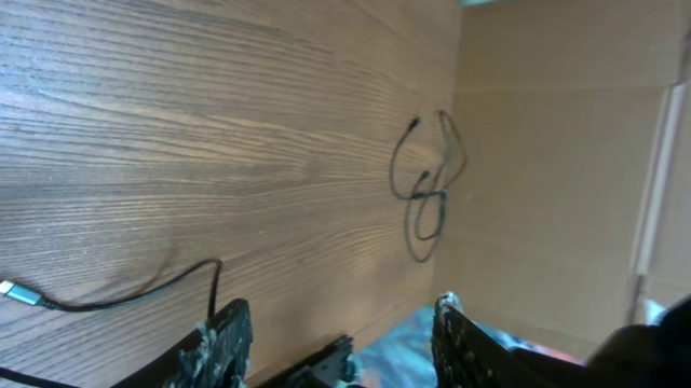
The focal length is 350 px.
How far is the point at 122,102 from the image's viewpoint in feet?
1.028

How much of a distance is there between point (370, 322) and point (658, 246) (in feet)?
1.968

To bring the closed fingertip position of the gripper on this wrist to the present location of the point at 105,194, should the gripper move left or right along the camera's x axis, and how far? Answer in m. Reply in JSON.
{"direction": "left", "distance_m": 0.215}

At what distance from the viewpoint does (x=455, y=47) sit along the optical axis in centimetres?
89.3

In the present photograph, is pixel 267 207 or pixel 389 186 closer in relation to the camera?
pixel 267 207

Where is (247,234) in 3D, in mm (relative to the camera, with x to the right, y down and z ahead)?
(-126, 51, 447)

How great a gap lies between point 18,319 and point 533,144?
35.96 inches

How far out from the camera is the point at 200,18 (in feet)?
1.181

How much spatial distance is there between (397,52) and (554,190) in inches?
18.85

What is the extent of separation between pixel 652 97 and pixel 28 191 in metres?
0.973

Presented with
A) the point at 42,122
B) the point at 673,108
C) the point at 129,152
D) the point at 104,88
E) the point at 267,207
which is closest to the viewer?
the point at 42,122

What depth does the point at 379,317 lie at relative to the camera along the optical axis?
765 millimetres

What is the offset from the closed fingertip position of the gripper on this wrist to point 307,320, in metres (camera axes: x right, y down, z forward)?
(-0.063, 0.170, 0.471)

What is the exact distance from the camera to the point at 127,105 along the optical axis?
12.49 inches

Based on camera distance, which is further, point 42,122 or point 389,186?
point 389,186

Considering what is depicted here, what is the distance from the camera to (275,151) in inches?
18.30

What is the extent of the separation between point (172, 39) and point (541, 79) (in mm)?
786

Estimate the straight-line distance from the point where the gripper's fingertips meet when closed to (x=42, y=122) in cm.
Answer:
30.8

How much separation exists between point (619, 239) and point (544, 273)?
16.6cm

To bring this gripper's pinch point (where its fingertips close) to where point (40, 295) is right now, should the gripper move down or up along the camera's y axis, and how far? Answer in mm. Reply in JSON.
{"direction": "down", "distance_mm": 50}

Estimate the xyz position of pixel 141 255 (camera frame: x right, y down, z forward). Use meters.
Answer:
(-0.202, 0.061, 0.345)

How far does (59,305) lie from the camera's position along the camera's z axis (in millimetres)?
296

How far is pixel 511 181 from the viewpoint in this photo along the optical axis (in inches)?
33.69

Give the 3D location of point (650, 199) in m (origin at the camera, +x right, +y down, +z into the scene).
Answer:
(0.614, 0.011, 0.701)

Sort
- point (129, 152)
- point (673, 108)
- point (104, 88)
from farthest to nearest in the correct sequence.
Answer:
point (673, 108)
point (129, 152)
point (104, 88)

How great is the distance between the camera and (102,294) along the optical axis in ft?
1.052

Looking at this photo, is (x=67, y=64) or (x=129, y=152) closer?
(x=67, y=64)
